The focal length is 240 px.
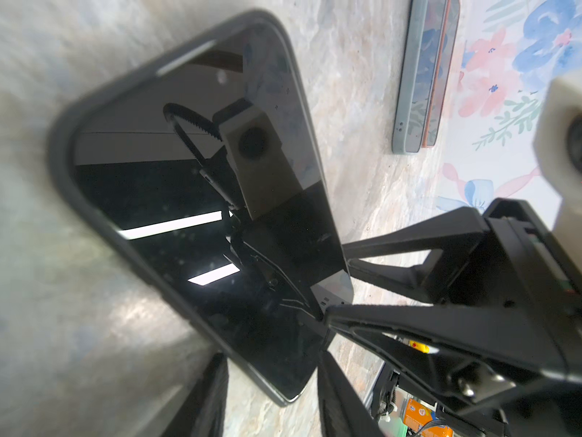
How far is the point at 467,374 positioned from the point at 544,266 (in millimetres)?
56

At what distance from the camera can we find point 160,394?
74 millimetres

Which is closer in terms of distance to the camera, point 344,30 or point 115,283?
point 115,283

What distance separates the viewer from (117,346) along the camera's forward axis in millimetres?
61

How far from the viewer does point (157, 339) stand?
0.071m

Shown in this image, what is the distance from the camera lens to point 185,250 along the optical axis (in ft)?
0.231

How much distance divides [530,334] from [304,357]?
0.090 metres

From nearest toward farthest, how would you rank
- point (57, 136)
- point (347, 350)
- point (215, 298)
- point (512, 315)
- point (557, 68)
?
point (57, 136) → point (215, 298) → point (512, 315) → point (347, 350) → point (557, 68)

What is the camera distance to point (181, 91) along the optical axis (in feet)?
0.201

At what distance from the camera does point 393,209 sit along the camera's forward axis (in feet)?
0.908

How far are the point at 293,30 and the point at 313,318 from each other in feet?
0.392

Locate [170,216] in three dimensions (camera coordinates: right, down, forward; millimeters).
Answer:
(-34, -1, 65)

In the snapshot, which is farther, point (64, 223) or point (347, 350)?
point (347, 350)

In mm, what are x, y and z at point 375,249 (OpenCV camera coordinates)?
(47, 17, 141)

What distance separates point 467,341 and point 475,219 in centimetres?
6.1

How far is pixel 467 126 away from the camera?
56.6cm

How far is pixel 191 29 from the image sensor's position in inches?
2.56
